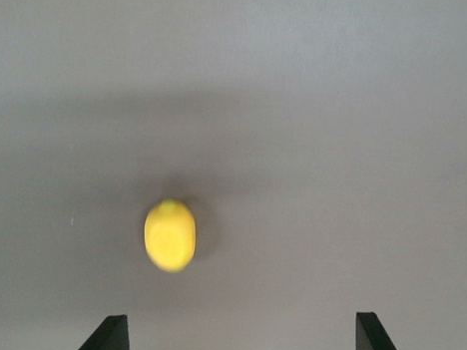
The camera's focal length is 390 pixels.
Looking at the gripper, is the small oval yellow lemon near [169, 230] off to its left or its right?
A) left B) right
A) left
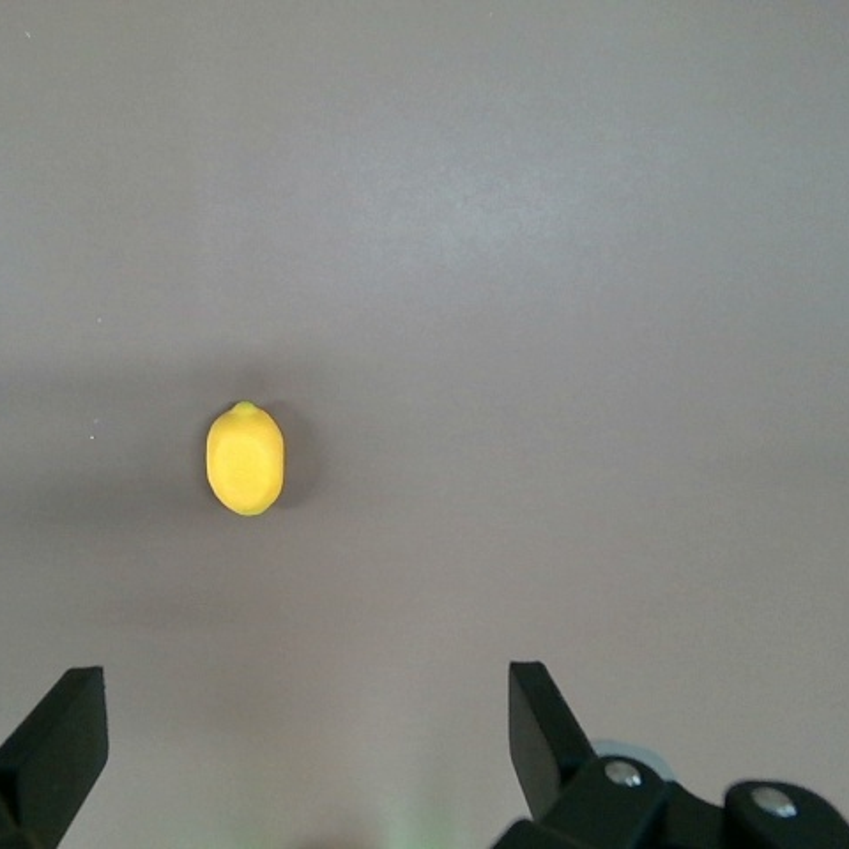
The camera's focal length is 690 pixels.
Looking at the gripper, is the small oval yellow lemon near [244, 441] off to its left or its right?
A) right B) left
B) left
